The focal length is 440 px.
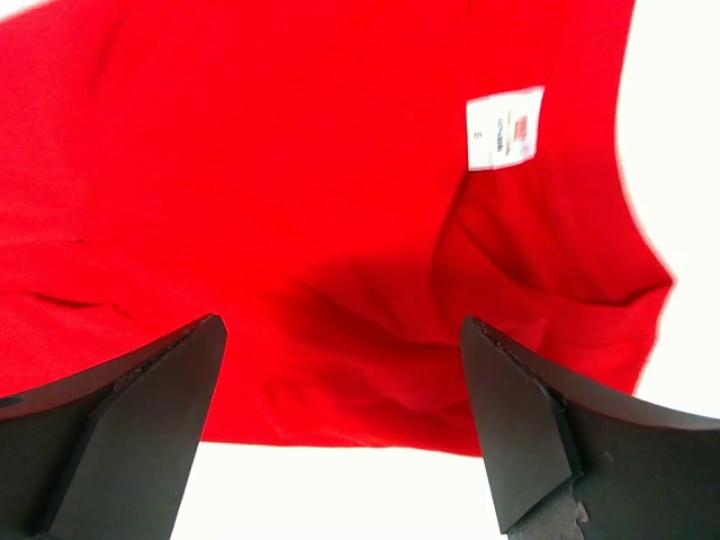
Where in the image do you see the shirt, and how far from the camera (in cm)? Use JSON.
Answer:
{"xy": [315, 203], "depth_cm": 19.8}

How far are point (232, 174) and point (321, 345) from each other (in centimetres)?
9.2

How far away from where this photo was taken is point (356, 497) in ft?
0.845

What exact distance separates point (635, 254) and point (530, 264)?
4.1cm

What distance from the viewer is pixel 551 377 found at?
9.2cm

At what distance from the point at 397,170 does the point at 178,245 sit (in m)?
0.116

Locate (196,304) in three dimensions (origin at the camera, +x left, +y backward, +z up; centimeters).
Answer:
(8.6, -22.9, -1.4)

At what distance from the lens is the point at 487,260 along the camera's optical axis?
0.630ft

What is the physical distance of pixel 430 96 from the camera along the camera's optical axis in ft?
0.566

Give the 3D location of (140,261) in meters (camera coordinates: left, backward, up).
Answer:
(0.115, -0.228, 0.008)

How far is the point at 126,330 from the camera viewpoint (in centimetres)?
24.7

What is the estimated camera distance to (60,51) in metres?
0.184

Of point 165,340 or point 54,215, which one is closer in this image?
point 165,340

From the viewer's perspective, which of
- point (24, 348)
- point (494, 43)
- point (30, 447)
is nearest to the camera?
point (30, 447)

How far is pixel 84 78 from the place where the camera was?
0.189m

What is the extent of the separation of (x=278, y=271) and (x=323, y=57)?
0.316 ft

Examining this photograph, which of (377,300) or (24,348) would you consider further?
(24,348)

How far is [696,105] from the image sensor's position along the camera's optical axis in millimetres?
157
